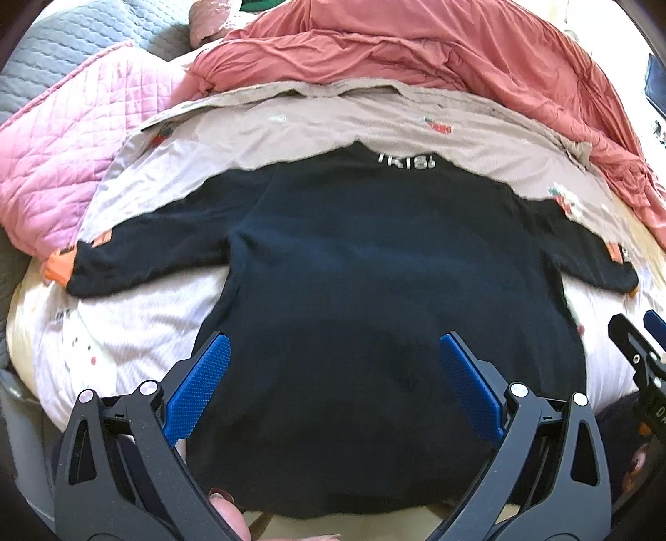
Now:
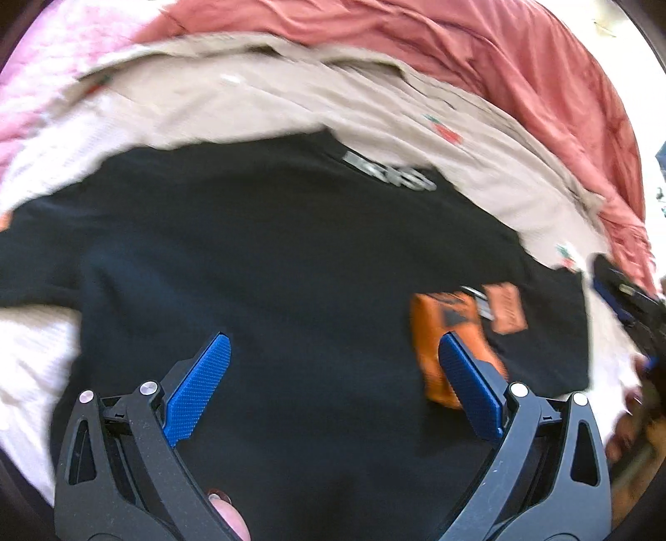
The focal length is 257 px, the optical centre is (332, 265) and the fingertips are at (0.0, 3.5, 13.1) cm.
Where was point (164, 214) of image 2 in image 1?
[270, 203]
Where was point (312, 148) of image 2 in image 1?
[353, 155]
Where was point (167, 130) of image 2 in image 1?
[248, 158]
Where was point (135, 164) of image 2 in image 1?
[236, 179]
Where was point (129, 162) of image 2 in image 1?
[230, 178]
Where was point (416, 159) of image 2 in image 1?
[420, 150]
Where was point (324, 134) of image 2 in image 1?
[356, 145]
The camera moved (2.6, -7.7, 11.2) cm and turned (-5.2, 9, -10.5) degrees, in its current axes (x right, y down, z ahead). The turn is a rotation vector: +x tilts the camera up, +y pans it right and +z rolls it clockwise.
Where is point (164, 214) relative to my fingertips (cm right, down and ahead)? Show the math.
Same point in image 1: (270, 203)
Lens distortion: too large to triangulate
Depth by eye ~ 15.5 cm
Right of the camera ~ -12.2 cm
Down from the camera ~ -3.7 cm
Offset = (right, down, depth) - fingertips = (-12.2, -3.7, 15.5) - (0.0, 3.5, 13.1) = (-12.2, -7.2, 2.4) cm
Between the fingers? no
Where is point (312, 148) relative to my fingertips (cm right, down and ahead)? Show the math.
Same point in image 1: (353, 155)
Lens distortion: too large to triangulate
Depth by eye ~ 21.3 cm
Right of the camera ~ -1.7 cm
Down from the camera ~ -10.5 cm
Offset = (right, down, depth) - fingertips = (-1.7, -10.5, 21.3) - (0.0, 3.5, 13.1) = (-1.7, -14.0, 8.2) cm
Between the fingers? no
